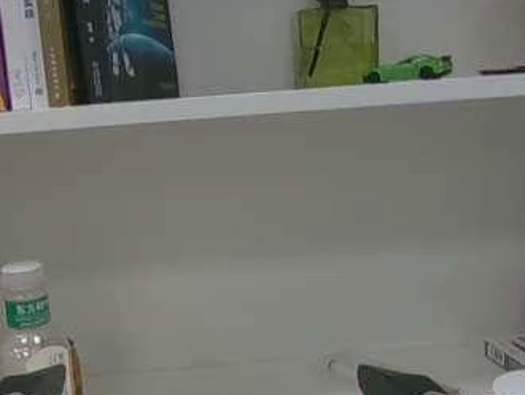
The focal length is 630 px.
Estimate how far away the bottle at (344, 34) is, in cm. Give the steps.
Real span ≈ 9.1 cm
Edges: (296, 34), (377, 34)
Span in pixels = 377 − 296 = 81 px
Distance = focal length × real span / span in pixels = 630 × 9.1 / 81 = 70.8 cm
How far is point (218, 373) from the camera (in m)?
0.796
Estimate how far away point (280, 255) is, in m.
0.794
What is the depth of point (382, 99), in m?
0.439
